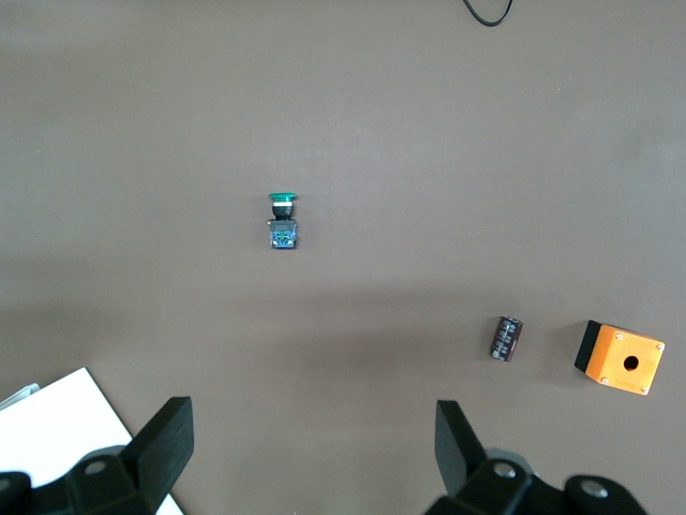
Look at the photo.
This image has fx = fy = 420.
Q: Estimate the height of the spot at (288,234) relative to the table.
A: 3.0 cm.
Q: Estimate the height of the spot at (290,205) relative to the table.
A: 2.9 cm.
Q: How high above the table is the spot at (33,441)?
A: 12.5 cm.
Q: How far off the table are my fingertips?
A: 45.9 cm.
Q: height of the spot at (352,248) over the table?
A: 0.0 cm.
